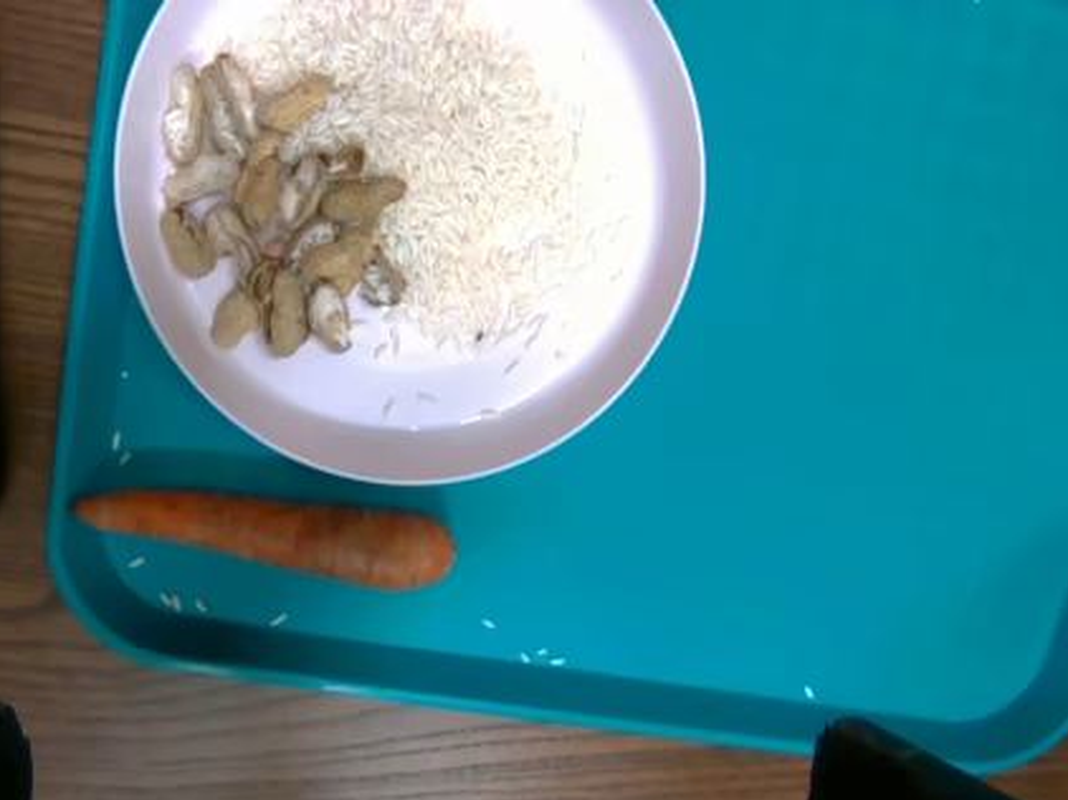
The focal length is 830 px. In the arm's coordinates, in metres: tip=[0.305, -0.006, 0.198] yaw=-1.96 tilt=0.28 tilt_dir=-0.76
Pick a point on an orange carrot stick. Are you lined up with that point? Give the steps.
Orange carrot stick: pixel (378, 548)
Going straight down, the gripper lands at: (361, 450)
Gap right in the image ≈ 0.005 m
Gap up in the image ≈ -0.029 m
Image right, in the arm's axes = (cos(yaw), sin(yaw)) = (cos(-1.96), sin(-1.96)) = (-0.379, -0.925)
Image up, in the arm's axes = (-sin(yaw), cos(yaw)) = (0.925, -0.379)
Move = gap right × image right + gap up × image up = 0.005 × (-0.379, -0.925) + (-0.029) × (0.925, -0.379) = (-0.029, 0.006) m
New position = tip + move = (0.305, -0.006) + (-0.029, 0.006) = (0.276, 0.000) m
Distance to move = √((-0.029)² + 0.006²) = 0.030 m
Lined up (within 0.02 m)? 0.030 ≥ 0.02, so no
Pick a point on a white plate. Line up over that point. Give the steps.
White plate: pixel (428, 416)
Going straight down, the gripper lands at: (361, 450)
Gap right in the image ≈ 0.024 m
Gap up in the image ≈ 0.011 m
Image right, in the arm's axes = (cos(yaw), sin(yaw)) = (cos(-1.96), sin(-1.96)) = (-0.379, -0.925)
Image up, in the arm's axes = (-sin(yaw), cos(yaw)) = (0.925, -0.379)
Move = gap right × image right + gap up × image up = 0.024 × (-0.379, -0.925) + 0.011 × (0.925, -0.379) = (0.001, -0.026) m
New position = tip + move = (0.305, -0.006) + (0.001, -0.026) = (0.306, -0.032) m
Distance to move = √(0.001² + (-0.026)²) = 0.026 m
Lined up before the move (within 0.02 m)? 0.026 ≥ 0.02, so no
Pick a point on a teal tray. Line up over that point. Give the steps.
Teal tray: pixel (838, 530)
Going straight down, the gripper lands at: (361, 450)
Gap right in the image ≈ 0.186 m
Gap up in the image ≈ -0.035 m
Image right, in the arm's axes = (cos(yaw), sin(yaw)) = (cos(-1.96), sin(-1.96)) = (-0.379, -0.925)
Image up, in the arm's axes = (-sin(yaw), cos(yaw)) = (0.925, -0.379)
Move = gap right × image right + gap up × image up = 0.186 × (-0.379, -0.925) + (-0.035) × (0.925, -0.379) = (-0.103, -0.159) m
New position = tip + move = (0.305, -0.006) + (-0.103, -0.159) = (0.202, -0.165) m
Distance to move = √((-0.103)² + (-0.159)²) = 0.189 m
Lined up before the move (within 0.02 m)? 0.189 ≥ 0.02, so no
